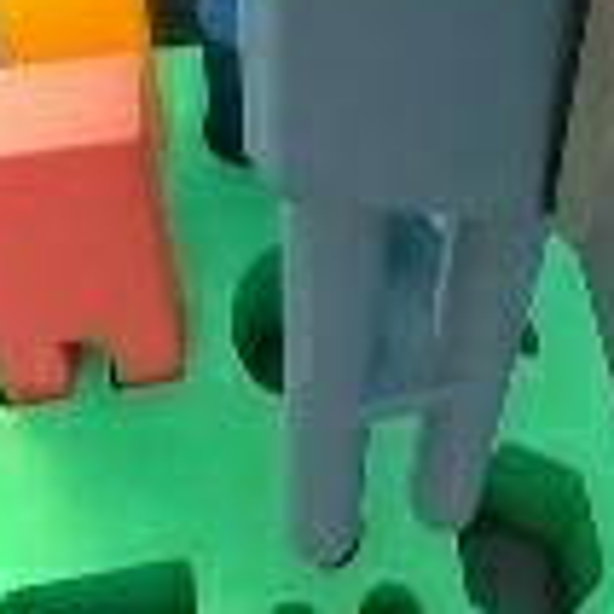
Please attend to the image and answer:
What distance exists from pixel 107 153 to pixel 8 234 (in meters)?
0.039

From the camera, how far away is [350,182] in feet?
0.462

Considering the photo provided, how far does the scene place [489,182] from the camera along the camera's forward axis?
13.7 centimetres

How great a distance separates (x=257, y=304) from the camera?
371 millimetres

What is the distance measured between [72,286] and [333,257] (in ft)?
0.509

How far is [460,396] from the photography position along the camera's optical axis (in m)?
0.195

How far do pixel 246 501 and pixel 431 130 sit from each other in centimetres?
20.2

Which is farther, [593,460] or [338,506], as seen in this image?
[593,460]

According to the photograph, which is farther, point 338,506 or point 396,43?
point 338,506

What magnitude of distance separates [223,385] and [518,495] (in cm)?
11.5

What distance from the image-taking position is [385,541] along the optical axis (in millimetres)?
309

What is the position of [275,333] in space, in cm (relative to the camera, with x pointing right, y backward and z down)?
(-1.3, -39.3, 0.8)

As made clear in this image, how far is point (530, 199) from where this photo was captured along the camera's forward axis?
0.451 feet

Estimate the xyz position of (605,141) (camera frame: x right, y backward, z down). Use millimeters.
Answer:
(40, -116, -16)

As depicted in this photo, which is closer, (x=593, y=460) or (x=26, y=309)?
(x=26, y=309)

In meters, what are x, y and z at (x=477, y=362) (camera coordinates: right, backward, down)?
(0.036, -0.188, 0.009)

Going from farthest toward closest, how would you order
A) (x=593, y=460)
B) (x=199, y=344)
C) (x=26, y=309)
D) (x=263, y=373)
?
(x=263, y=373) > (x=199, y=344) > (x=593, y=460) > (x=26, y=309)

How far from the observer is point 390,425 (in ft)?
1.067

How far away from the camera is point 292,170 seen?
14.0 centimetres

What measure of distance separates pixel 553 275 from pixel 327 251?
212 millimetres

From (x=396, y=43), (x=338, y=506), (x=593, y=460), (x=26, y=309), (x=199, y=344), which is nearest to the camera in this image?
(x=396, y=43)

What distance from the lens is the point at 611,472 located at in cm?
31.6

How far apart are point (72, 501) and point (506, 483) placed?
6.12 inches
